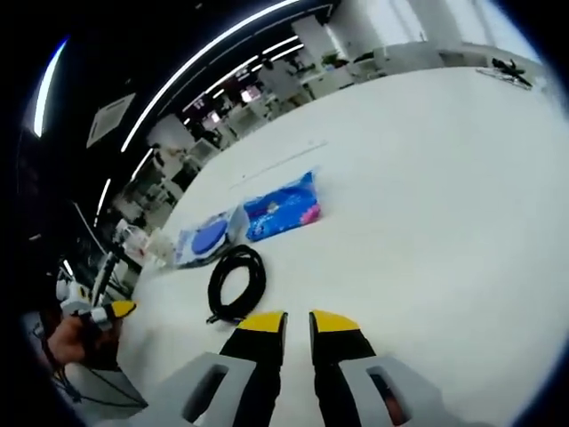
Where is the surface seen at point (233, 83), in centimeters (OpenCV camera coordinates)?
(-100.5, -235.1, 243.4)

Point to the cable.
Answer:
(236, 281)

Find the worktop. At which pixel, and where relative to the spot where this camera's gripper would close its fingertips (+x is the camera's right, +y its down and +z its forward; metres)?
[444, 178], offset (0.181, -0.111, 0.048)

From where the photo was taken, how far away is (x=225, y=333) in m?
0.197

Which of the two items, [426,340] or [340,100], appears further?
[340,100]

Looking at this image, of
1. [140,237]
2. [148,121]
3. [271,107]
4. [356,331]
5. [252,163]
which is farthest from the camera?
[148,121]

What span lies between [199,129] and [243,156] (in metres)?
3.030

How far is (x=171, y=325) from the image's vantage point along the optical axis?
0.837 feet

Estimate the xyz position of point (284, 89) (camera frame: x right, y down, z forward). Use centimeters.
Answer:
(-11.1, -187.4, 218.2)

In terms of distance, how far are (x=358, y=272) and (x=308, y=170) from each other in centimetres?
23.3

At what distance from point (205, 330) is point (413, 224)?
29.4cm

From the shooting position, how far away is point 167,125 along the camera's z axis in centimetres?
350.2

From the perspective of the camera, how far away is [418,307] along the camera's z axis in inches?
4.68

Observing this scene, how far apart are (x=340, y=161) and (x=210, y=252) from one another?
0.284 metres

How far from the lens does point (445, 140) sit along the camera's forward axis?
0.210 metres

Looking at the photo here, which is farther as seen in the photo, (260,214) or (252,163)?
(252,163)

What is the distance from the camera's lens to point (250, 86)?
255.6 centimetres

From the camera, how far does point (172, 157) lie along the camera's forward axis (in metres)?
2.759

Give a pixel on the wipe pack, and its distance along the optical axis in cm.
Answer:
(206,240), 34.5 cm

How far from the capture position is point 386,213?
19.8 centimetres
